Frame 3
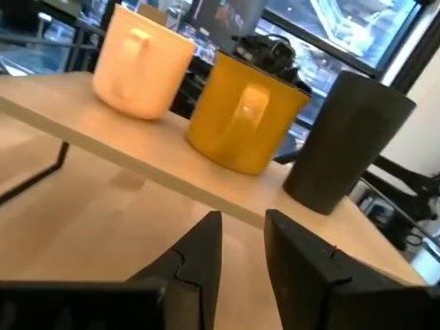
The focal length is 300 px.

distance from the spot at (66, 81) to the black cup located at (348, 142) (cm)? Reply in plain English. Around 28.8 centimeters.
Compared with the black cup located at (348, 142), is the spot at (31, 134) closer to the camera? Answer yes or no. No
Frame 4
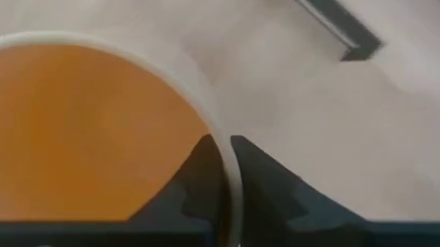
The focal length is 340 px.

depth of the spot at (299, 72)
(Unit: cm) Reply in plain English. Its depth is about 35.3 centimeters.
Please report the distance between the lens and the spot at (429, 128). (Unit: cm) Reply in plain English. Approximately 36.6 centimeters.
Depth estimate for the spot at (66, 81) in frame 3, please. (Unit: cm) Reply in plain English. I'd estimate 30.7 centimeters.
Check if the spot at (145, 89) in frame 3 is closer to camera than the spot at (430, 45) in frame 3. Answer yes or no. Yes
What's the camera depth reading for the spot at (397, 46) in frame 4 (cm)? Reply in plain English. It's 35.3 centimeters away.
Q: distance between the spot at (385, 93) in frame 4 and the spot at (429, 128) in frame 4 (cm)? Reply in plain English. Estimated: 5.9 centimeters.
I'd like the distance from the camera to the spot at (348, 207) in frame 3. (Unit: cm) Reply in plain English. That's 36.8 centimeters.
